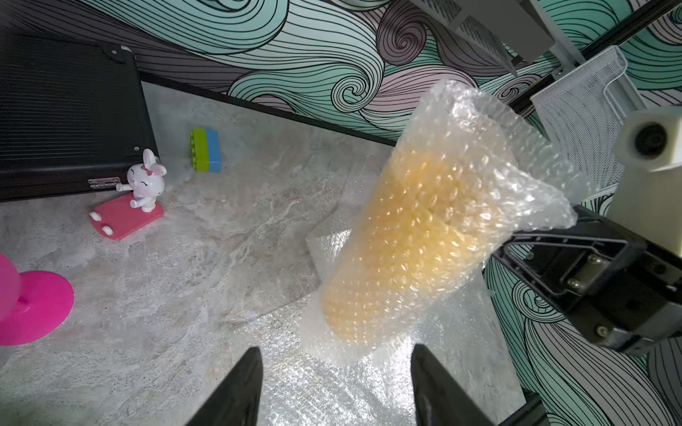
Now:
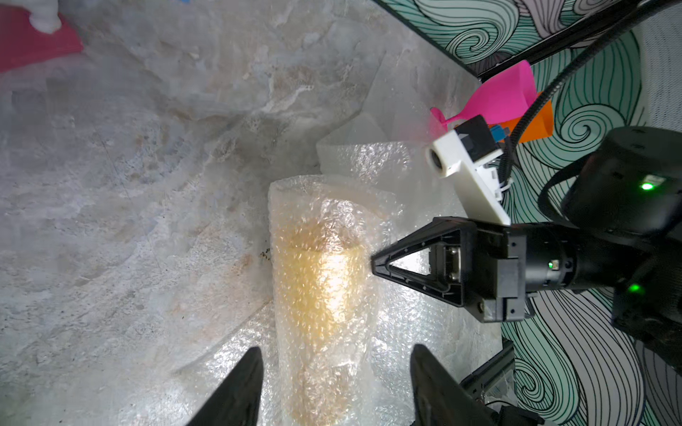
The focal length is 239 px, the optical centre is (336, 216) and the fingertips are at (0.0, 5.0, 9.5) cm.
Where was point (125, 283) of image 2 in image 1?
[180, 355]
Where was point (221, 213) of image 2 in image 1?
[241, 298]
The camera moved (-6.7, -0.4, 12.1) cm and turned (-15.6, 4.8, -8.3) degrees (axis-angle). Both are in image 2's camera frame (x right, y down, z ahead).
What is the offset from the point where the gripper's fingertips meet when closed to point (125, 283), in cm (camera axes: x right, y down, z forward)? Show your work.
Match in image 1: (180, 355)
Lens distortion: small
Without the rotation = (180, 355) rotated by (15.6, -4.8, 8.3) degrees = (154, 261)
Disparity in x = 154 - 125 = 29 px
Pixels from centre = 154 - 336 = -182 px
Depth = (focal length · move right - pixels from centre · move ahead) / disparity = (239 · (-6.7) - (-182) · 12.1) / 29 = (-1601.3 - (-2202.2)) / 29 = 600.9 / 29 = 20.7 cm
Right of the camera ≈ -18.3 cm
Down from the camera ≈ 5.4 cm
Offset = (right, down, depth) - fingertips = (-18.3, 5.4, 20.7) - (0.0, 5.0, 9.5) = (-18.3, 0.4, 11.2) cm
Between the fingers? no
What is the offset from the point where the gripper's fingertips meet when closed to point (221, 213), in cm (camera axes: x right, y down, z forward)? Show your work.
Match in image 1: (241, 298)
Lens distortion: small
Without the rotation = (241, 298) rotated by (15.6, -4.8, 8.3) degrees = (216, 216)
Disparity in x = 216 - 221 = -5 px, too small to triangulate
Estimated depth ≈ 25.9 cm
Right of the camera = (x - centre x) · depth / focal length = (221 - 336) · 25.9 / 239 = -12.5 cm
Down from the camera = (y - centre y) · depth / focal length = (213 - 216) · 25.9 / 239 = -0.3 cm
Offset = (right, down, depth) - fingertips = (-12.5, -0.3, 25.9) - (0.0, 5.0, 9.5) = (-12.5, -5.3, 16.4) cm
Between the fingers? no
